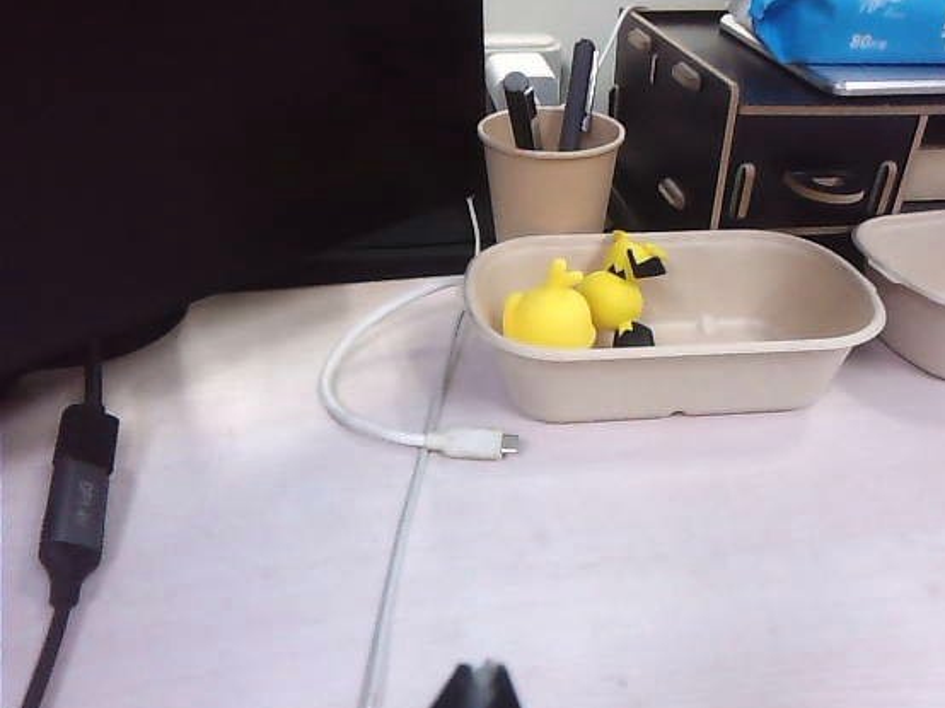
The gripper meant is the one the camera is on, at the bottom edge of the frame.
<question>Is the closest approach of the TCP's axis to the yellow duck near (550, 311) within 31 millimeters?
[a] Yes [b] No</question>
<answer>[b] No</answer>
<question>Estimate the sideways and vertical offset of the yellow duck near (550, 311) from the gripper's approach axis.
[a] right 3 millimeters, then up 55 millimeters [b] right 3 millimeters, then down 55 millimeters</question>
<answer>[b] right 3 millimeters, then down 55 millimeters</answer>
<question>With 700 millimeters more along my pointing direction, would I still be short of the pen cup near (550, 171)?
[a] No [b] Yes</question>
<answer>[a] No</answer>
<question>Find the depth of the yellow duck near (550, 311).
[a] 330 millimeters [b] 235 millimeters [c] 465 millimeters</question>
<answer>[a] 330 millimeters</answer>
